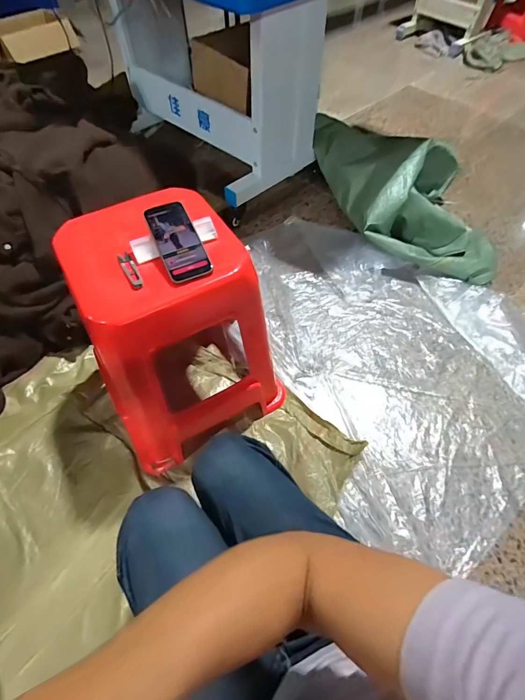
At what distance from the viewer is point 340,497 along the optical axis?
904mm

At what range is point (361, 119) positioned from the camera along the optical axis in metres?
2.123

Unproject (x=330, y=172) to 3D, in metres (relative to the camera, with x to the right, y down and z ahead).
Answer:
(0.276, -0.726, 1.493)

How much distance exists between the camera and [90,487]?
922 millimetres

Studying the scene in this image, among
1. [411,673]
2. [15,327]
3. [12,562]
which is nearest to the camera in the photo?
[411,673]

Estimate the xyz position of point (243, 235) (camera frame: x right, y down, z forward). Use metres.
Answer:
(-0.076, -0.450, 1.436)

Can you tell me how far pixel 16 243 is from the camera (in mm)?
1031

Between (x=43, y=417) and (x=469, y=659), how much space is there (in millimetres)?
1095

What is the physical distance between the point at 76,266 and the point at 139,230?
0.131 meters

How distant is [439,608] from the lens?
0.205 metres

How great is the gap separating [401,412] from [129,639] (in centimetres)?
96.5

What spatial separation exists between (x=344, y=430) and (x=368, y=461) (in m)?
0.100

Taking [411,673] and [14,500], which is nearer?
[411,673]

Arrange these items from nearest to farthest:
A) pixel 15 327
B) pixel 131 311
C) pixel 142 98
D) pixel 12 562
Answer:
pixel 131 311, pixel 12 562, pixel 15 327, pixel 142 98

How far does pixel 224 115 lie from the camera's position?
1393 millimetres

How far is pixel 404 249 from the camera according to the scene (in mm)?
1240

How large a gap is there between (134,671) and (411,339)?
1.155 meters

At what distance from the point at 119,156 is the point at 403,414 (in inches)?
46.98

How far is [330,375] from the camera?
1109 mm

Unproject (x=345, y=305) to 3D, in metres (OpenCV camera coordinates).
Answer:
(0.285, -0.153, 1.262)

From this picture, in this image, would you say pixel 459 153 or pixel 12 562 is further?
pixel 459 153

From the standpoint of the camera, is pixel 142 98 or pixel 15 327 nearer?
pixel 15 327

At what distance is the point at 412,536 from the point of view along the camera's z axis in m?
0.858
